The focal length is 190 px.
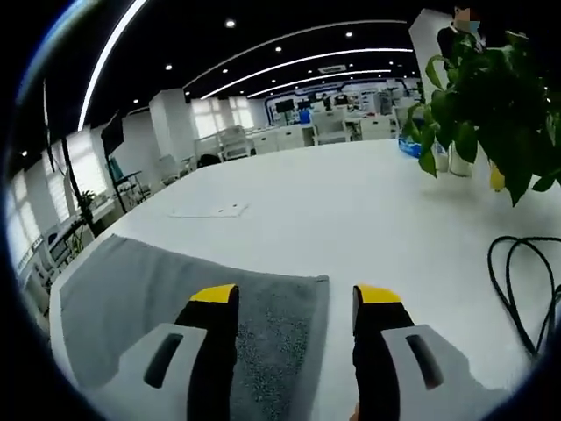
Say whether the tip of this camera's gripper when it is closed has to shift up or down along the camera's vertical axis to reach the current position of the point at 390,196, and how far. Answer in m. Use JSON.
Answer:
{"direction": "up", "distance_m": 0.069}

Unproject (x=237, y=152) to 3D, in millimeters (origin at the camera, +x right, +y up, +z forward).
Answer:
(-846, 847, 2829)

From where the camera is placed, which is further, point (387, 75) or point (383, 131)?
point (387, 75)

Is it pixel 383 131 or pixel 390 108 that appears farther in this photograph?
pixel 390 108

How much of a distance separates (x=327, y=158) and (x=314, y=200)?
0.304 m

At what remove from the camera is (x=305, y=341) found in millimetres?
121

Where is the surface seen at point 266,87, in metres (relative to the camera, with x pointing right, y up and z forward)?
(-0.772, 3.838, 5.164)

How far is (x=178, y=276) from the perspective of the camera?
21.9cm

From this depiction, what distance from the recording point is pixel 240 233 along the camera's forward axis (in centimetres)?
29.6

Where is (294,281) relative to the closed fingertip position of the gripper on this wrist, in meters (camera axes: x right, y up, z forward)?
(-0.007, -0.027, 0.058)

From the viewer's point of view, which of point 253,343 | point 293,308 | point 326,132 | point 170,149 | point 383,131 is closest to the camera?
point 253,343

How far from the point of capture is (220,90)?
4.888 meters

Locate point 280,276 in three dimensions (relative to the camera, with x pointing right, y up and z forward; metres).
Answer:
(-0.011, -0.080, 0.196)

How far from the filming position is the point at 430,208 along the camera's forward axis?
23.3 cm

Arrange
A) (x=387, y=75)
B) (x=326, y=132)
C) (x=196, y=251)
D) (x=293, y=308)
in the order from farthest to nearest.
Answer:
(x=387, y=75) → (x=326, y=132) → (x=196, y=251) → (x=293, y=308)

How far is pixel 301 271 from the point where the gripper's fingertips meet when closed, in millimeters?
72

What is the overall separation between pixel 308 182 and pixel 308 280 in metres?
0.282

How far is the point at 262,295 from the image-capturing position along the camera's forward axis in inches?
6.94

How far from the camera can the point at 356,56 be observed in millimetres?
3924

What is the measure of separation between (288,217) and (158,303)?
0.246 meters

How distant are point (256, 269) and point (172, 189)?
81.5 centimetres

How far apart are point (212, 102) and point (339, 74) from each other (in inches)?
166.23

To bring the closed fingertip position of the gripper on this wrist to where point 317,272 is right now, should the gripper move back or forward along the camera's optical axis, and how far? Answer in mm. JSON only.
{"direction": "forward", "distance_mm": 63}

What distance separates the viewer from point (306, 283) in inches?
7.09

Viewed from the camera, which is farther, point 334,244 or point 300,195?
point 300,195

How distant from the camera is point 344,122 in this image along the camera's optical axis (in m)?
2.242

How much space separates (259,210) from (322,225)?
0.140 meters
